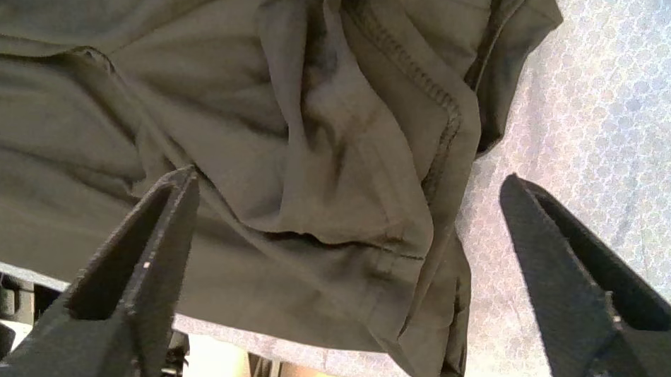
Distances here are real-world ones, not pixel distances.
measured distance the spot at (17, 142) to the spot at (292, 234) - 6.4 in.
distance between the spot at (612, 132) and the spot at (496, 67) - 2.8 in.
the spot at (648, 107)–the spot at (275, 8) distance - 7.5 in.
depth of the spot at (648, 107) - 9.2 in.
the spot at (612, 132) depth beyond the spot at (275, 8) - 1.6 in.
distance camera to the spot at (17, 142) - 9.6 in.
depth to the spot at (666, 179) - 9.6 in.
